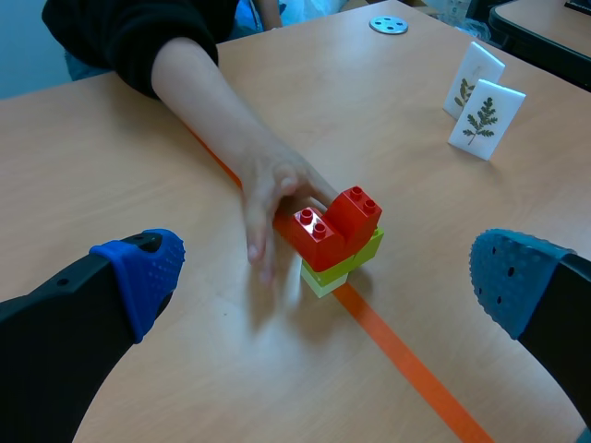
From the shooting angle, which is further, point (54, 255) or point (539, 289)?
point (54, 255)

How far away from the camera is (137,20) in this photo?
39.4 cm

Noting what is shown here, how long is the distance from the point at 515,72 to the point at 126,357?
0.689m

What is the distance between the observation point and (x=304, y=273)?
33.0 centimetres

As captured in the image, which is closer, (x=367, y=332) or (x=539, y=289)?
(x=539, y=289)

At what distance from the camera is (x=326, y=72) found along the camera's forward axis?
55.7cm

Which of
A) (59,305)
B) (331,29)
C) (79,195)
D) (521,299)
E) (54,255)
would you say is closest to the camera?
(59,305)

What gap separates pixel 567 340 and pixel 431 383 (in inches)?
9.25

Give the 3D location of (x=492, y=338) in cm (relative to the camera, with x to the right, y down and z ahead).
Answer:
(16.9, 9.5, 31.4)

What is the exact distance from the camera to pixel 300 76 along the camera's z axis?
0.545 m

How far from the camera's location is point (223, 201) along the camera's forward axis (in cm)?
38.8

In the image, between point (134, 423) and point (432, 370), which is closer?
point (134, 423)

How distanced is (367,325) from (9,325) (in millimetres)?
285

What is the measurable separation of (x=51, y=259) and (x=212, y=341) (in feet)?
0.575

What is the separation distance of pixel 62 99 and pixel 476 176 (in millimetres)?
543

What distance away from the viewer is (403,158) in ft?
1.470

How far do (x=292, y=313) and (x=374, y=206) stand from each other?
119 mm

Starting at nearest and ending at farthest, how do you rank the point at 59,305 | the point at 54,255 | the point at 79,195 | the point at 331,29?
1. the point at 59,305
2. the point at 54,255
3. the point at 79,195
4. the point at 331,29

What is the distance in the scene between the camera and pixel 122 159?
417 millimetres

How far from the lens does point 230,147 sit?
1.221 feet

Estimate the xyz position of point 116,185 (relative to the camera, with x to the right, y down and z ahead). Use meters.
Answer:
(-0.198, -0.048, 0.393)

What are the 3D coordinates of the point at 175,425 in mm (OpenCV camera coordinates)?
(-88, 141, 259)

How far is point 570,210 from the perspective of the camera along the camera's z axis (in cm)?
41.2
